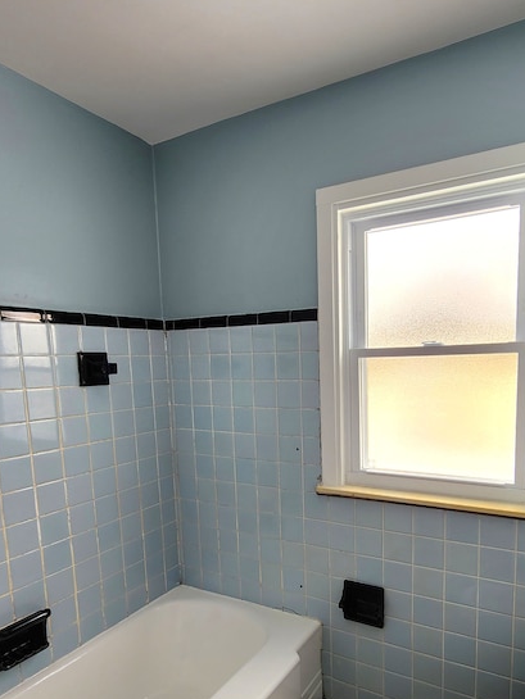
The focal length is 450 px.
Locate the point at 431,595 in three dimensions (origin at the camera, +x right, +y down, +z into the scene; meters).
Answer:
(0.61, 0.89, 1.46)

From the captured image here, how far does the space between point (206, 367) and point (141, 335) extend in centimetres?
31

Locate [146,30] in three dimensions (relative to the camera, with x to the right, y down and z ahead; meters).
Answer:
(-0.32, -0.90, 1.52)

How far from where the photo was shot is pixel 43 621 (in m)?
1.53

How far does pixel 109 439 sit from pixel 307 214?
118cm

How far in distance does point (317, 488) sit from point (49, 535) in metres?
0.99

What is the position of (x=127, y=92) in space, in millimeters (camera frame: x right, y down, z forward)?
(-465, -887, 1840)

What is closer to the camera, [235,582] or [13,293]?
[13,293]

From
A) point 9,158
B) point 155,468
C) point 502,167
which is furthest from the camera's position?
point 155,468

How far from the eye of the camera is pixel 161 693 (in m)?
1.74

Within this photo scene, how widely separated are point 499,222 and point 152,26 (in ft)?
3.92

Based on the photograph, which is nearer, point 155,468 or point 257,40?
point 257,40

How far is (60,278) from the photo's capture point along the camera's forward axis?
70.4 inches

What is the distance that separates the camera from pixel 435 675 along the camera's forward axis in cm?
144

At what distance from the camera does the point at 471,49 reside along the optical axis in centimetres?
151

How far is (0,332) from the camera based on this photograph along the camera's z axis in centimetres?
157

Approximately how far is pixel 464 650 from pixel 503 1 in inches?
78.8

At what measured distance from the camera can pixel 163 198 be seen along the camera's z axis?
7.20 ft

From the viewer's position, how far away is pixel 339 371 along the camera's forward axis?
1.71 m

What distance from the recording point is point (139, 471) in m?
1.97

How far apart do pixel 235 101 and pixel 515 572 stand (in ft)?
6.42

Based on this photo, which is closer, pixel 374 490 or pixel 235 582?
pixel 374 490

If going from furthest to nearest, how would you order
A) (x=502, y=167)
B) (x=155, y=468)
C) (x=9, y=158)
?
(x=155, y=468), (x=9, y=158), (x=502, y=167)
